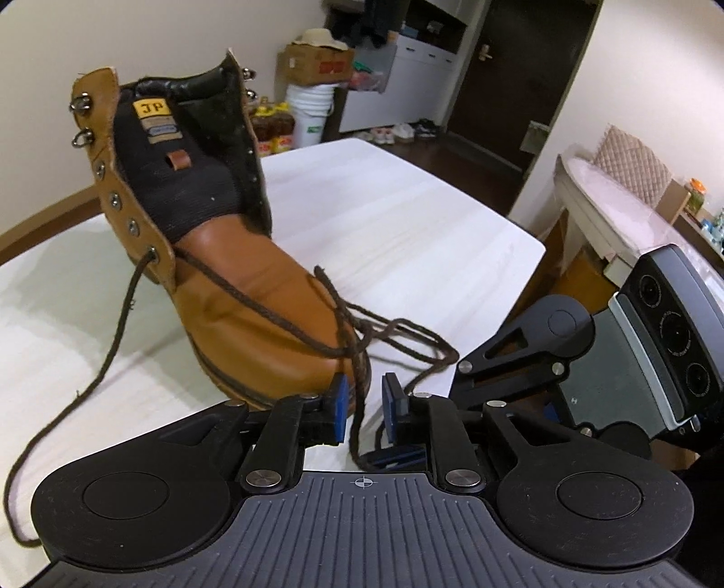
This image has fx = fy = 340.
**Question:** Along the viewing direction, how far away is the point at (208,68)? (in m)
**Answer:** Somewhere near 1.428 m.

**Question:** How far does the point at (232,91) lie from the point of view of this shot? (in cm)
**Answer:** 21.2 cm from the camera.

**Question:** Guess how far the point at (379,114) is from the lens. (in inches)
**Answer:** It's 96.3 in away.

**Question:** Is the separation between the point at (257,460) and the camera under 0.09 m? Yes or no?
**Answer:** yes

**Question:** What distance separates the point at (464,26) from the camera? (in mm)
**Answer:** It's about 2460 mm away.

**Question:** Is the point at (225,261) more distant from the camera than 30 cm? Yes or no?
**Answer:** no

